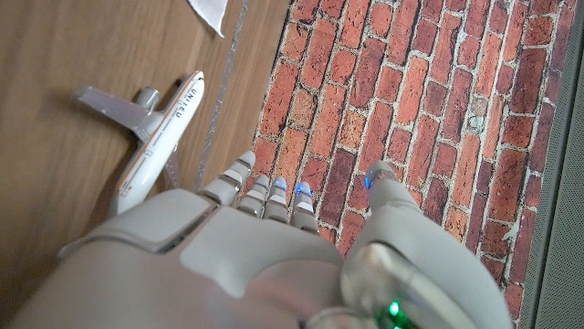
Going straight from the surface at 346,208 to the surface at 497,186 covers 450 mm.
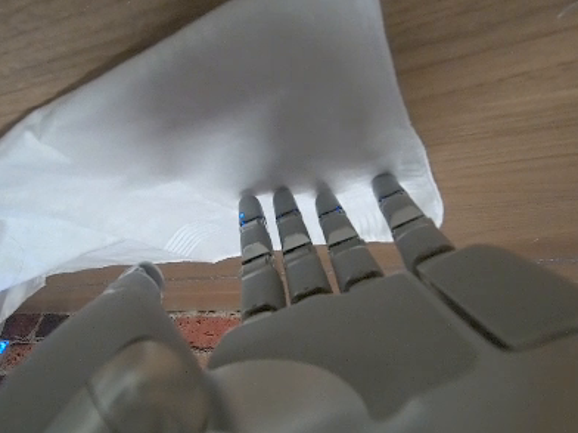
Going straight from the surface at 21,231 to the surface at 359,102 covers 226 mm.
